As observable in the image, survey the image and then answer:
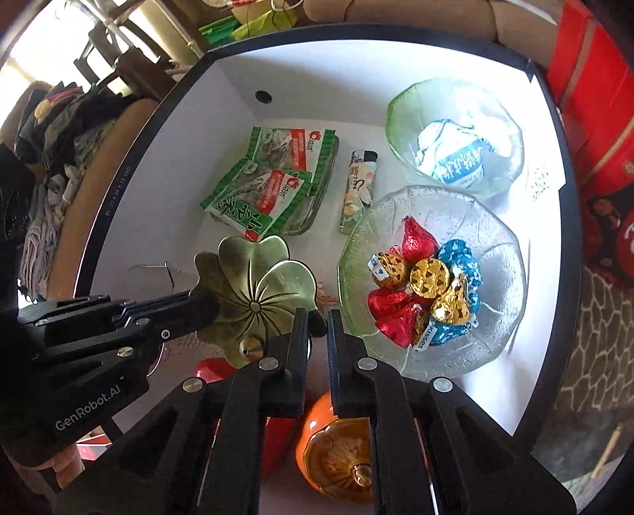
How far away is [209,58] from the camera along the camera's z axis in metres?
0.168

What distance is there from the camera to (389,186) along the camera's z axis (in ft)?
0.631

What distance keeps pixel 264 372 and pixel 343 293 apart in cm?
5.9

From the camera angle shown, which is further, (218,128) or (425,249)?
(218,128)

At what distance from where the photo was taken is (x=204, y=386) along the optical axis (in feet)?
0.213

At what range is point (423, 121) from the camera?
0.477 ft

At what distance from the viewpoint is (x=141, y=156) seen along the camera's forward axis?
15.6 centimetres

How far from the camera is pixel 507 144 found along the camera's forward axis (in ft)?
0.367

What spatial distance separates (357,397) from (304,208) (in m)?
0.156

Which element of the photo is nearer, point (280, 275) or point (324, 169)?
point (280, 275)

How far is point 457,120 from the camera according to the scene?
5.31 inches

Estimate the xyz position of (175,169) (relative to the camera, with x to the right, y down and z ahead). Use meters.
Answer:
(-0.131, -0.081, 0.192)

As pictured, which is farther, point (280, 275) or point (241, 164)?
point (241, 164)

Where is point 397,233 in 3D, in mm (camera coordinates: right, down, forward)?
(45, -12, 129)

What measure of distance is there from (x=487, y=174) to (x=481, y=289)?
0.074 meters

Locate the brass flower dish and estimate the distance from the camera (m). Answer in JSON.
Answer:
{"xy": [258, 293], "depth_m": 0.136}

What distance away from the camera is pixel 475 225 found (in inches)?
4.34

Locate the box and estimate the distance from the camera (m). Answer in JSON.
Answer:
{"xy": [190, 166], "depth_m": 0.208}

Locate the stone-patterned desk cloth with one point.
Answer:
(602, 317)

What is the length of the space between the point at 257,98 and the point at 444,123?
198 millimetres
